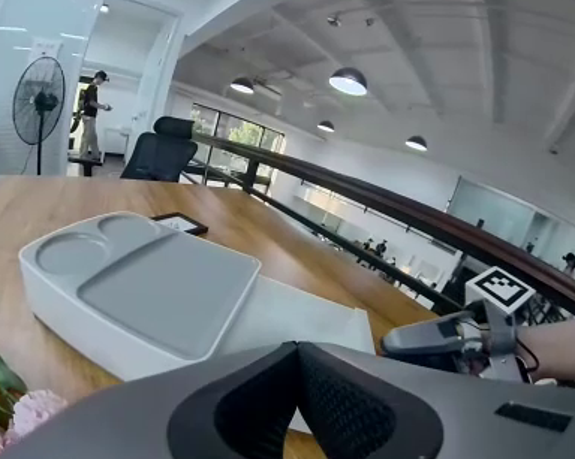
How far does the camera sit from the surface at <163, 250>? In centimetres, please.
roughly 27.8 centimetres
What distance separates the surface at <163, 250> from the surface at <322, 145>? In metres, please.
roughly 7.250 metres
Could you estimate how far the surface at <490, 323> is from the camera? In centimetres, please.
roughly 17.8 centimetres
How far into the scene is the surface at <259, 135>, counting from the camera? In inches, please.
roughly 248.5 inches
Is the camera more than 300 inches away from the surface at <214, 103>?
no
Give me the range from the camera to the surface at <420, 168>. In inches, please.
roughly 229.3 inches
